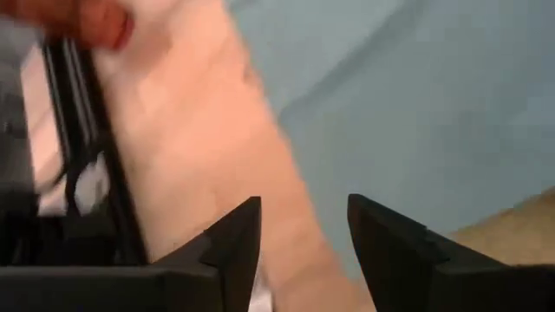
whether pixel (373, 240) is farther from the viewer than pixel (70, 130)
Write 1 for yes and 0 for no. 0
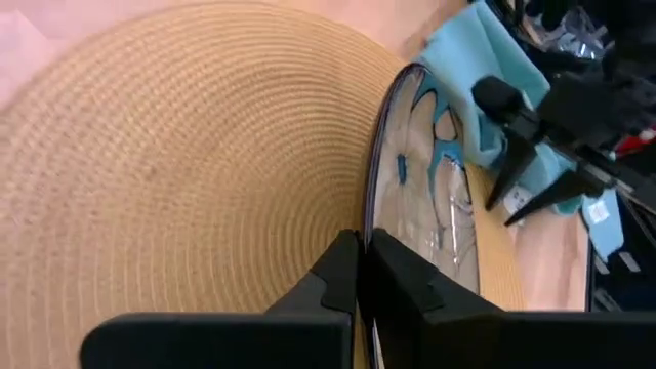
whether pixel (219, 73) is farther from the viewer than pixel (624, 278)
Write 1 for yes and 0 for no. 0
